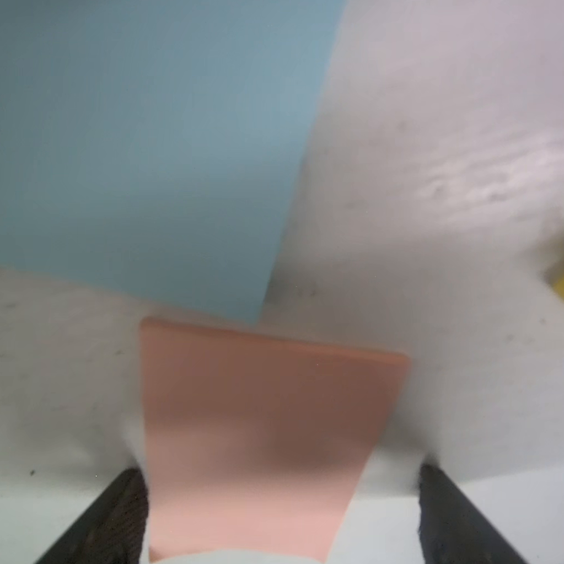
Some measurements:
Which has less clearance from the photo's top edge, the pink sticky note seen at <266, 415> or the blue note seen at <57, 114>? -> The blue note
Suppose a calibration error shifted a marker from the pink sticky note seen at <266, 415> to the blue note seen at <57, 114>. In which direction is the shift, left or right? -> Left
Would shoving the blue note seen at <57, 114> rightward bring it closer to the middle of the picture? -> Yes
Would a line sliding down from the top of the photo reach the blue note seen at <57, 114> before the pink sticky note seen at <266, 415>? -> Yes
